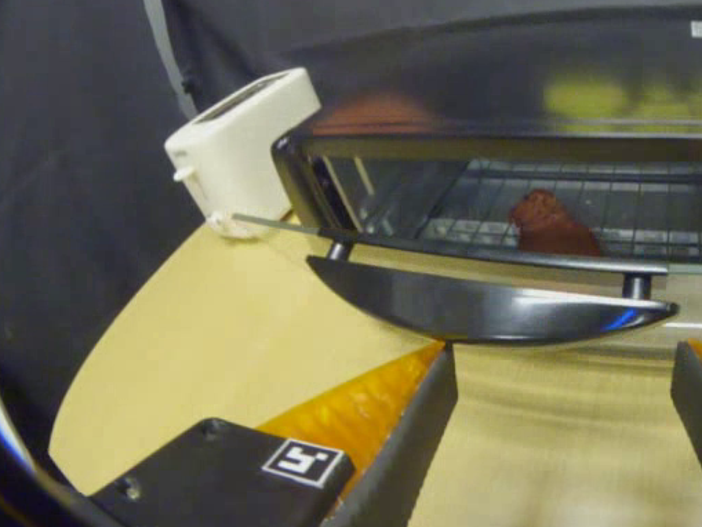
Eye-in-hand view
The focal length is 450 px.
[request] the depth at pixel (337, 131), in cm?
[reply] 23.5cm
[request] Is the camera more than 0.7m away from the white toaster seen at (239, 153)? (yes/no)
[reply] no
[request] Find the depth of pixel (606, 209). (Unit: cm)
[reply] 31.2cm
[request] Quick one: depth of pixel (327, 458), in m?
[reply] 0.093m
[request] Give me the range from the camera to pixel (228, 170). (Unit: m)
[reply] 0.508m
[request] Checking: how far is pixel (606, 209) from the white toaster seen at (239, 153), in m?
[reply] 0.409m
